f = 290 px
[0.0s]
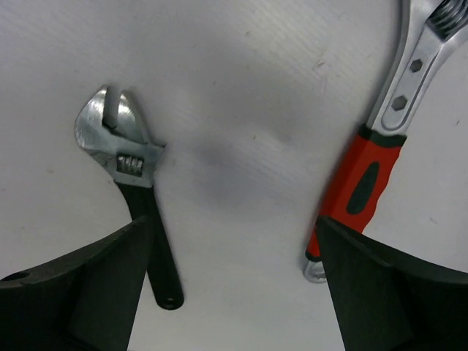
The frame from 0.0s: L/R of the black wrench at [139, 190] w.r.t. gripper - Left.
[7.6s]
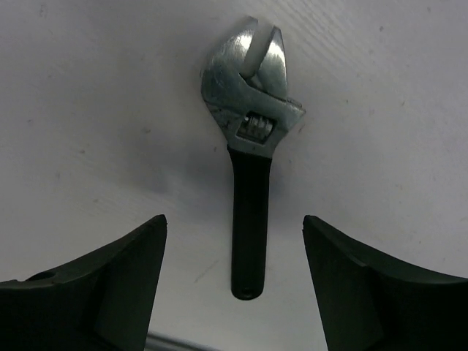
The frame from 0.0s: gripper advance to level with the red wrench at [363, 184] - 1.5 inches.
